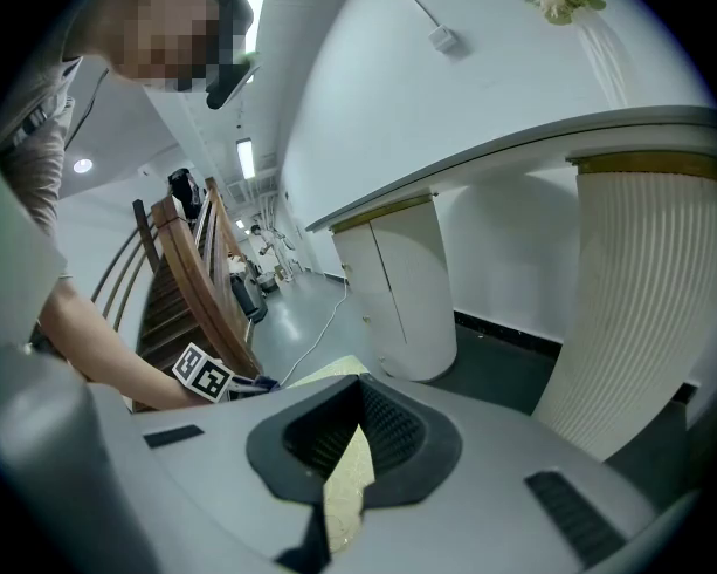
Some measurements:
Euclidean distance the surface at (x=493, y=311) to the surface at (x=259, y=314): 2.4 metres
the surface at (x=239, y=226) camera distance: 3.9 metres
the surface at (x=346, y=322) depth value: 1.4 metres
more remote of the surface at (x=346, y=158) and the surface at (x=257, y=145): the surface at (x=257, y=145)
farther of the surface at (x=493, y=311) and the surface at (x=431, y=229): the surface at (x=493, y=311)
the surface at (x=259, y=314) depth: 2.1 metres
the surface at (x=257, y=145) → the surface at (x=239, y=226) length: 2.3 metres
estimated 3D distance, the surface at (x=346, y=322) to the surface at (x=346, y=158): 1.3 metres
